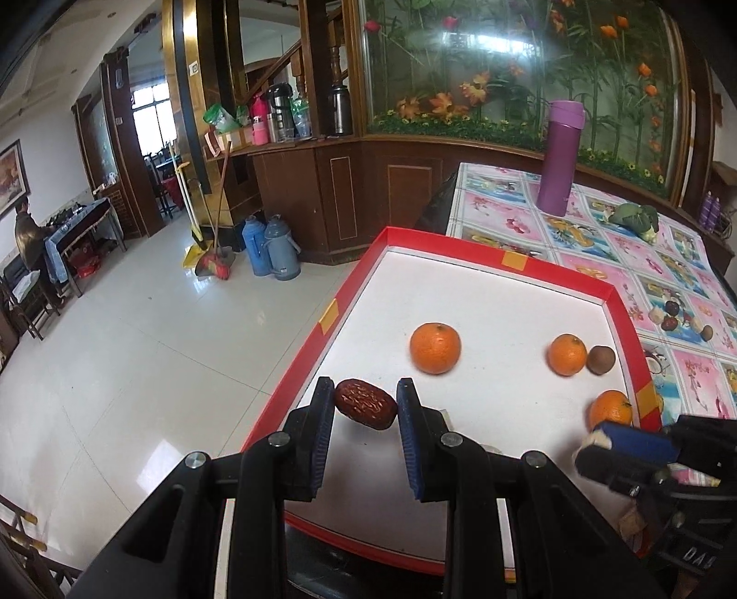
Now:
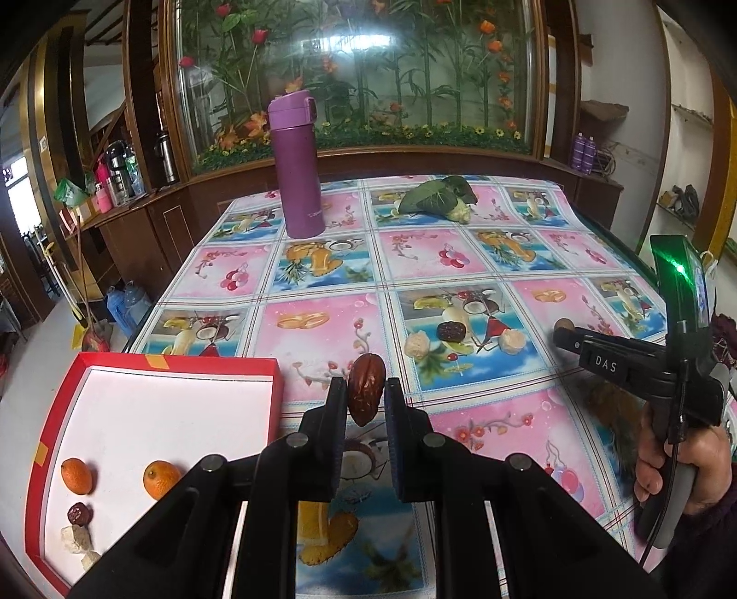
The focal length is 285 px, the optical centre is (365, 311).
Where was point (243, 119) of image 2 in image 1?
[425, 94]
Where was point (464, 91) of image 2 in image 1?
[623, 126]
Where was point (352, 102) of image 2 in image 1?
[530, 108]
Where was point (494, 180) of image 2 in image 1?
[661, 217]
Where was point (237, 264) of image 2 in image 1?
[510, 215]
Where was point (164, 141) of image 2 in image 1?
[338, 93]
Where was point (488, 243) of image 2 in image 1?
[668, 264]
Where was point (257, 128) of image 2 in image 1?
[441, 107]
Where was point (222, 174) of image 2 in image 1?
[400, 139]
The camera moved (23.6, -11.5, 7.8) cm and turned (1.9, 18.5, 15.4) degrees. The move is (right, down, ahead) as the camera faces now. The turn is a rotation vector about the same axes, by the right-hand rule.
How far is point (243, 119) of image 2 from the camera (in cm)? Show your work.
In image 1: (425, 94)
Lens distortion: too large to triangulate
Depth ≈ 100.6 cm
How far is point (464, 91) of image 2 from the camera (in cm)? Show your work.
In image 1: (623, 126)
Lens distortion: too large to triangulate
Depth ≈ 101.3 cm
